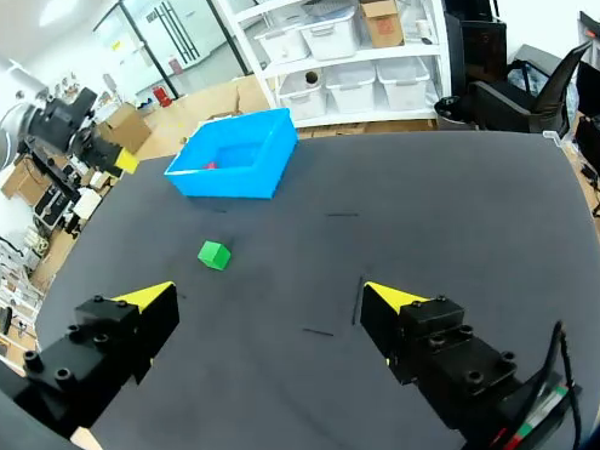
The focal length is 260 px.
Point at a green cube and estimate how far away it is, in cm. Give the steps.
Location: (216, 255)
Opposite edges: (202, 248), (228, 261)
Size in pixels = √((228 - 202)² + (261 - 248)²) = 29 px
Physical size ≈ 4.2 cm
Distance from the camera = focal length × physical size / size in pixels = 260 × 4.2 / 29 = 37.7 cm
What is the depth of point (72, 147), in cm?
27.8
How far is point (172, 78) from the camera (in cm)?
364.2
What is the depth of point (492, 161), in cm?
28.3
